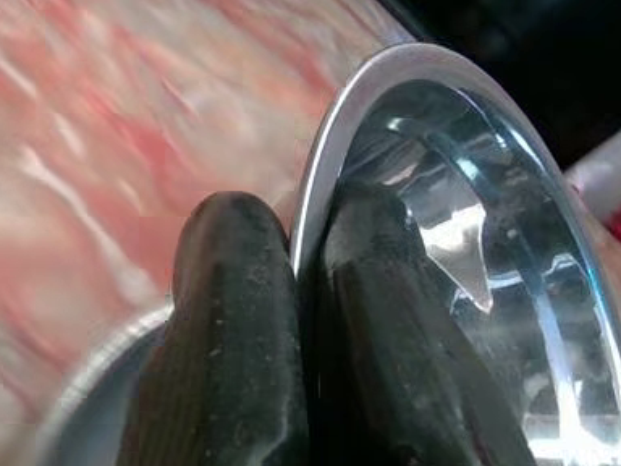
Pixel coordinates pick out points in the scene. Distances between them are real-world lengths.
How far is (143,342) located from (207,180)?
5.52 inches

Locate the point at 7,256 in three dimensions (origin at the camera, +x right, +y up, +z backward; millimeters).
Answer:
(-100, -8, -210)

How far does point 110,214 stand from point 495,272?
147 mm

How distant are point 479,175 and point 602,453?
0.083 m

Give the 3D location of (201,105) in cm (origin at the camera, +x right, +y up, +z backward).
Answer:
(-6.0, 7.0, -35.6)

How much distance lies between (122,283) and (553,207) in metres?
0.147

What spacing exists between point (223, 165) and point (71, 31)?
101 mm

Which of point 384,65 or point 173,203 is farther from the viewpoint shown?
point 173,203

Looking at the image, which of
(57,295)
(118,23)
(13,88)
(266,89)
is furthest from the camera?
(266,89)

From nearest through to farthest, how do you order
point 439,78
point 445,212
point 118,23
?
point 439,78
point 445,212
point 118,23

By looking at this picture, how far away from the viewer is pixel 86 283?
22.7cm

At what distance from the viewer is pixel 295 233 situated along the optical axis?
3.49 inches

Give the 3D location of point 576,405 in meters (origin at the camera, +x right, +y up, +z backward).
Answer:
(0.073, -0.047, -0.193)

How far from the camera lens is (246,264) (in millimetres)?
73

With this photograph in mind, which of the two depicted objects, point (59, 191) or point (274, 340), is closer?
point (274, 340)

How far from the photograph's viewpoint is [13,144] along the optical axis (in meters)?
0.241

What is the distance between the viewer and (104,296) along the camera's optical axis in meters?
0.230

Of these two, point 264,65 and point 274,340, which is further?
point 264,65

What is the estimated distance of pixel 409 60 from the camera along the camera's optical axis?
133mm

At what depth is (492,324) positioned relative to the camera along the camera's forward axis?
7.40 inches

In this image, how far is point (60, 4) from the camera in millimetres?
321

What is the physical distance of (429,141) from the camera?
0.165 meters

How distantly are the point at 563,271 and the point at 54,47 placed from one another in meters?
0.237
